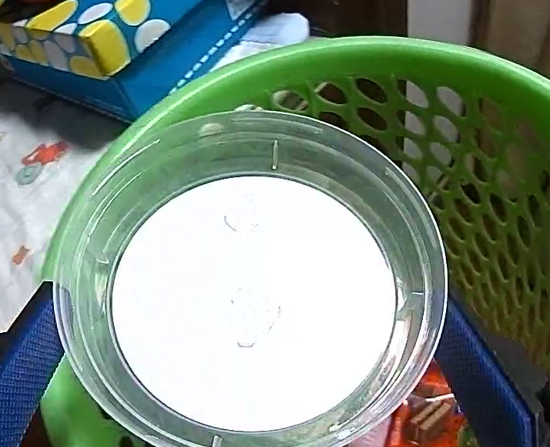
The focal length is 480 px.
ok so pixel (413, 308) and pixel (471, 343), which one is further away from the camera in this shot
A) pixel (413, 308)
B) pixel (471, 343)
A) pixel (413, 308)

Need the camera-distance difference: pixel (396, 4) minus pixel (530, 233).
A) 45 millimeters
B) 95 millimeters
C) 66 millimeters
B) 95 millimeters

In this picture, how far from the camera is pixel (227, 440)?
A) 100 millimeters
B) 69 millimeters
A) 100 millimeters

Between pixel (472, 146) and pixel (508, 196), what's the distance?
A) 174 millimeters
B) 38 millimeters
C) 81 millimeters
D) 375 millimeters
B) 38 millimeters

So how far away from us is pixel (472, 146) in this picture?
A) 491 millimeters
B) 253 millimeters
B) 253 millimeters

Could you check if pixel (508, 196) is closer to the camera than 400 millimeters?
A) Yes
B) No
A) Yes

